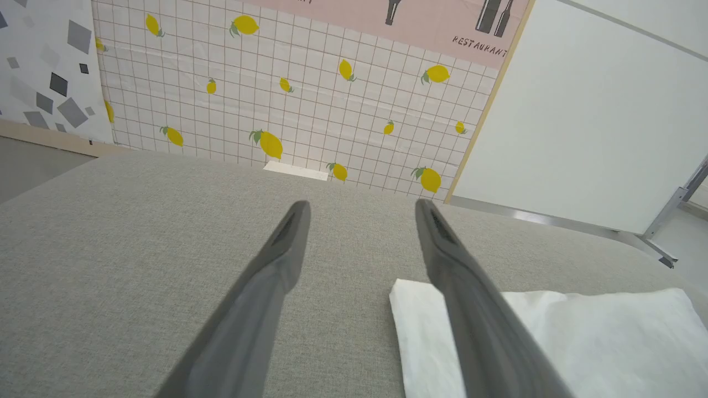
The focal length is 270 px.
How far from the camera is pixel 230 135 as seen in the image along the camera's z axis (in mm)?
952

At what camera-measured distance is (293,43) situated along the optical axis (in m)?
0.802

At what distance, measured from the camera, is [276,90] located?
0.871m

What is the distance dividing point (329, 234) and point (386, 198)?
0.164 m

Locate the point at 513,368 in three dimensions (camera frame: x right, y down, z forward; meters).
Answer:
(0.031, 0.035, 0.051)

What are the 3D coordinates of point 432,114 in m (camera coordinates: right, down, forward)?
(0.262, -0.251, 0.896)

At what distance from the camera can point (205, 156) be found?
0.982 meters

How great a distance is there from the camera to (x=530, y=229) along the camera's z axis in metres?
0.483

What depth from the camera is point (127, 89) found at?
0.882m

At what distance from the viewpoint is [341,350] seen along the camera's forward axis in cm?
21.4

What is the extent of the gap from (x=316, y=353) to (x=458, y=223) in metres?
0.309

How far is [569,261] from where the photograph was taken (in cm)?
40.5

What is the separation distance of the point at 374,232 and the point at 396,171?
2.180ft

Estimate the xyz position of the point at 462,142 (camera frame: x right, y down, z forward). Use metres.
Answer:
(0.377, -0.165, 0.939)

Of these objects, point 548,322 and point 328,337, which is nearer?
point 328,337

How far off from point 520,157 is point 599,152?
34.1 centimetres

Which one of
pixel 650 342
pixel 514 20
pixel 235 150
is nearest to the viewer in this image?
pixel 650 342

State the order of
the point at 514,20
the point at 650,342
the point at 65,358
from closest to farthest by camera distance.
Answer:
the point at 65,358
the point at 650,342
the point at 514,20

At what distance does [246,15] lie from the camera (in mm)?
767

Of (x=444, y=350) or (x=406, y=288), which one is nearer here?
(x=444, y=350)

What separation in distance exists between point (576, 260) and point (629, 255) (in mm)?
191

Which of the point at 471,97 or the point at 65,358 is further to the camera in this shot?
the point at 471,97

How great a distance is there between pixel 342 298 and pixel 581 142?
1.308m
